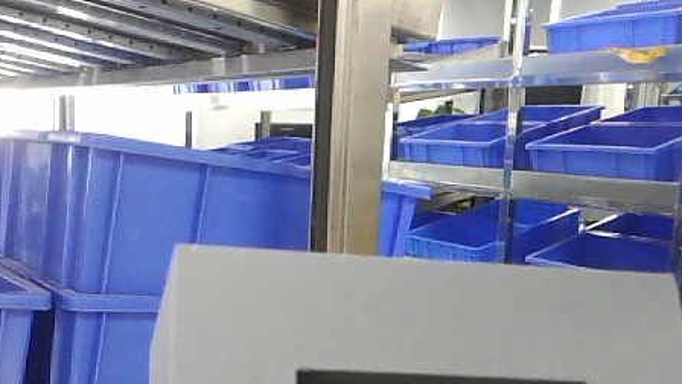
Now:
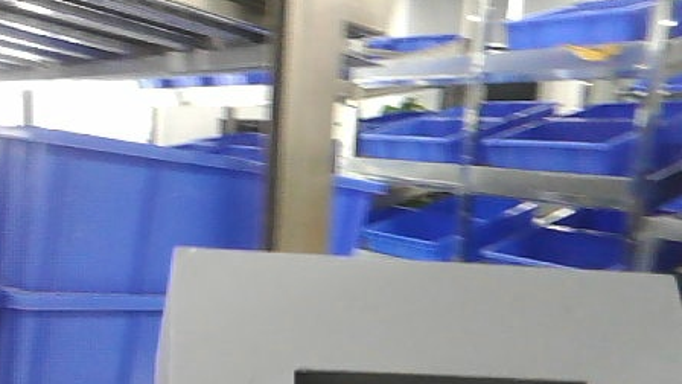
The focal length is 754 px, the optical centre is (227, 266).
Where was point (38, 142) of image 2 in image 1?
[86, 147]
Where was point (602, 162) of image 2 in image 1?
[647, 166]
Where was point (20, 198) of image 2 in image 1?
[74, 203]
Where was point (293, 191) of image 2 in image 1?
[340, 194]
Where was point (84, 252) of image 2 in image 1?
[135, 255]
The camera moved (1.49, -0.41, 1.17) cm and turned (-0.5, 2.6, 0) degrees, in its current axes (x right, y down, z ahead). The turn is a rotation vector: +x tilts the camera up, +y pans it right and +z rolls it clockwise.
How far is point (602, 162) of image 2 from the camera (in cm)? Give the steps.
Same point in image 1: (647, 166)
Lens distortion: small
Corrected for the turn = (647, 166) rotated by (0.5, -2.6, 0) degrees = (604, 162)
Disparity in x = 604 - 602 = 2 px, too small to triangulate
Estimated depth ≈ 250.1 cm
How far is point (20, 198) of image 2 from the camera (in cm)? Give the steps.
Same point in image 1: (74, 203)
Lens distortion: small
Corrected for the turn = (74, 203) rotated by (0.5, -2.6, 0) degrees = (38, 196)
Disparity in x = 38 - 20 = 18 px
Pixels from centre = 38 - 227 = -189 px
Depth = (focal length * move right - pixels from centre * move ahead) / disparity = (754 * 1.49 - (-189) * 1.17) / 18 = (1123.46 - (-221.13)) / 18 = 1344.59 / 18 = 74.7 cm
